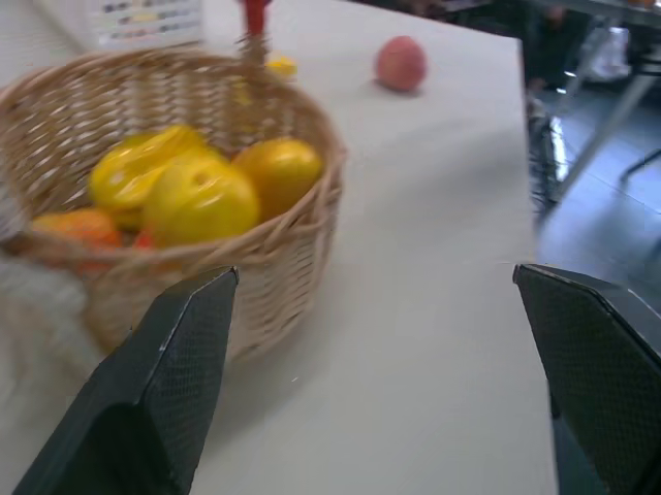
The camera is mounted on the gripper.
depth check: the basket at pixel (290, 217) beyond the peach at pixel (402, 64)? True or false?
False.
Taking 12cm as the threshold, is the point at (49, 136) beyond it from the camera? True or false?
True.
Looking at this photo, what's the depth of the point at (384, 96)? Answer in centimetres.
49.3cm.
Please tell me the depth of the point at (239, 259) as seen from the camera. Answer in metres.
0.179m.
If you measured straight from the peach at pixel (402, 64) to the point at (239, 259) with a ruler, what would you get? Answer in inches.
15.6in.
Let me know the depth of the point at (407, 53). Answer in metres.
0.480m.
